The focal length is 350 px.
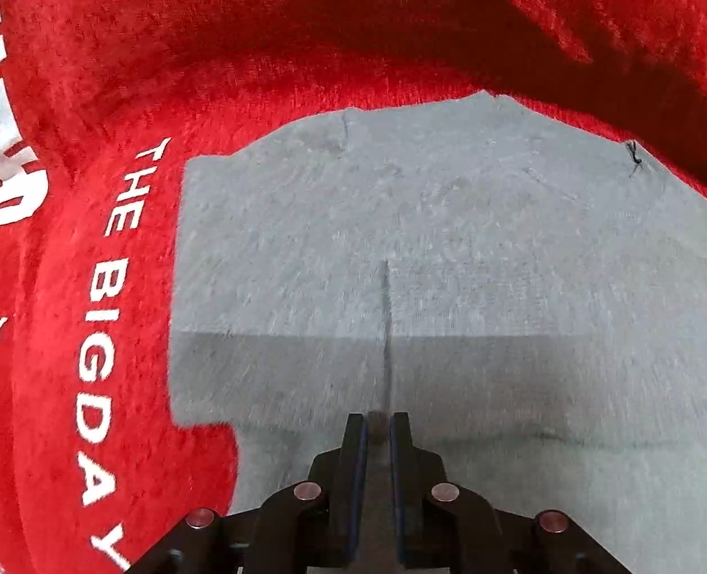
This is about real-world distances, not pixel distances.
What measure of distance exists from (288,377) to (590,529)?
152 millimetres

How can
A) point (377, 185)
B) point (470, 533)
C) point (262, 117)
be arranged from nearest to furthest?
point (470, 533) < point (377, 185) < point (262, 117)

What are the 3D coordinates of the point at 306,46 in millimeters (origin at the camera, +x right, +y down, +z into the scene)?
(-33, -159, 188)

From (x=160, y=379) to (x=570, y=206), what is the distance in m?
0.24

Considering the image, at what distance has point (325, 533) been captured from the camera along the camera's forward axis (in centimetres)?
6.5

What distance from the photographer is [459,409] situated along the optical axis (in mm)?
124

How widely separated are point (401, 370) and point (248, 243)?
0.294 ft

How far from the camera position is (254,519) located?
0.07m

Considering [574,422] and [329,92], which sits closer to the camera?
[574,422]

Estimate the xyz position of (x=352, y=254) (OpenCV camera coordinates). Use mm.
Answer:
(-1, -15, 154)

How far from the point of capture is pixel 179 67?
19.2 centimetres

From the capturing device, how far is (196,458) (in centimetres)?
13.4

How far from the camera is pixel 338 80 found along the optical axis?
212 mm

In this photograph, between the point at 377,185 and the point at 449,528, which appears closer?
the point at 449,528

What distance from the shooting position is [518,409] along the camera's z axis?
122 mm

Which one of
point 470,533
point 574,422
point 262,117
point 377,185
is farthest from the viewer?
point 262,117

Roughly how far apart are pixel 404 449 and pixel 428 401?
3.4 centimetres

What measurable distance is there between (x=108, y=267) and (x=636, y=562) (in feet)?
1.14

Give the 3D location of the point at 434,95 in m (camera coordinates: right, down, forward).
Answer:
(0.053, -0.135, 0.212)

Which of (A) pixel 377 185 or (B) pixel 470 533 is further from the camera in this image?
(A) pixel 377 185

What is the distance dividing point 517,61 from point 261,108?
17.8 centimetres

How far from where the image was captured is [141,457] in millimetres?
135

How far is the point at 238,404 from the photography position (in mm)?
130
